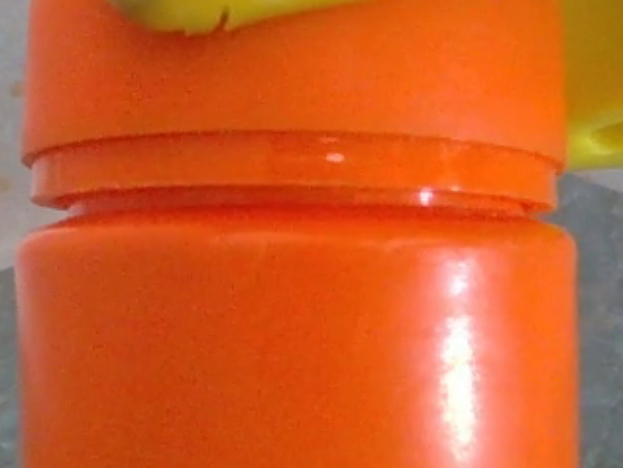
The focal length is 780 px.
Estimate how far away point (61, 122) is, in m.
0.06
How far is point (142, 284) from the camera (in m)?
0.06
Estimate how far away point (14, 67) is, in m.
0.49
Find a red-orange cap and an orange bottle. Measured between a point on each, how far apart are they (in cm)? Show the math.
Red-orange cap: at (431, 83), depth ~ 5.7 cm
Orange bottle: at (299, 339), depth ~ 5.4 cm
Gap across the image ~ 2.1 cm
Depth gap = 5.7 - 5.4 = 0.3 cm
Distance = sqrt(gap across the image**2 + depth gap**2) = sqrt(2.1**2 + 0.3**2) = 2.1 cm
